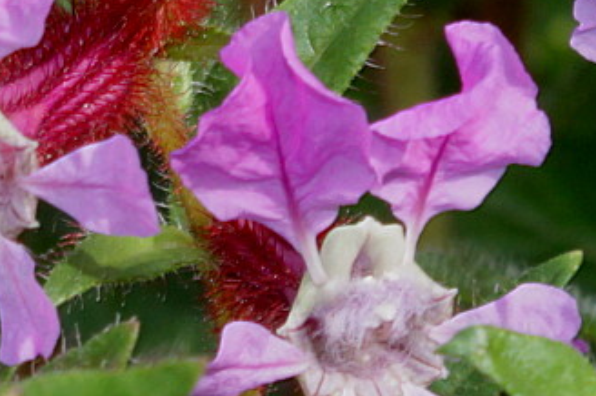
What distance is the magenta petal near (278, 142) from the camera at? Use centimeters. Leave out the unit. 13.1
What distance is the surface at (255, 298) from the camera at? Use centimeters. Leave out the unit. 14.1
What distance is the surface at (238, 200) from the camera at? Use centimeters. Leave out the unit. 13.3
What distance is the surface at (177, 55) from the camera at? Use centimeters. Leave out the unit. 14.4
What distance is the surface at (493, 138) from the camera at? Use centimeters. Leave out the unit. 13.6
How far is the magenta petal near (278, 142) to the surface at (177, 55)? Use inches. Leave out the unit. 0.6
